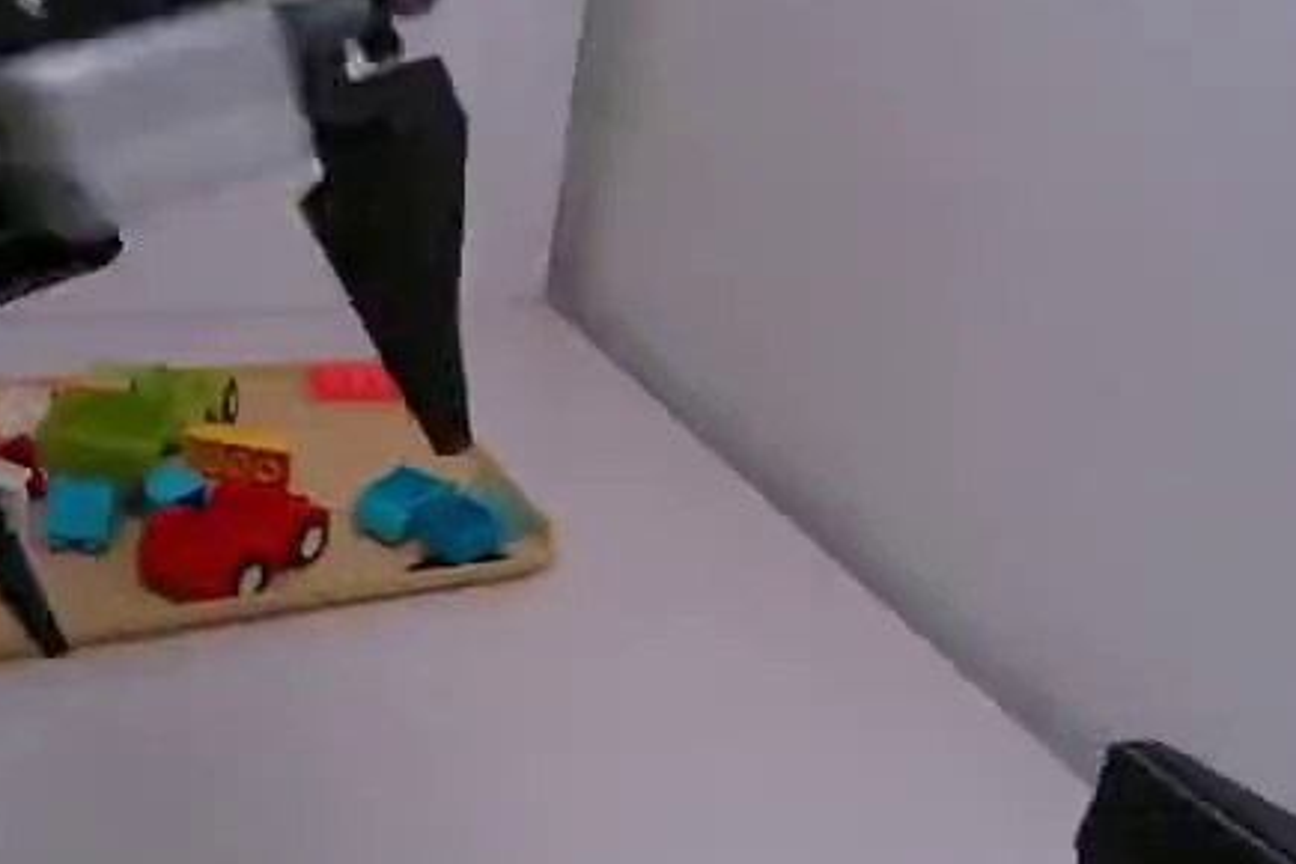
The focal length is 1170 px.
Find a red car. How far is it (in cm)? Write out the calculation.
Pixel: (221, 549)
Edges: (139, 548), (329, 527)
Size in the image = sqrt((329 - 139)^2 + (548 - 527)^2) = 191 px
Real size ≈ 9.6 cm
Depth = focal length * real size / size in the image = 1170 * 9.6 / 191 = 58.8 cm
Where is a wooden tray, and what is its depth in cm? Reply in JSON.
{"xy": [350, 445], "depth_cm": 73.6}
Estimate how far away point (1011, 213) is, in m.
0.597
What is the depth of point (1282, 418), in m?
0.477
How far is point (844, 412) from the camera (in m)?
0.722
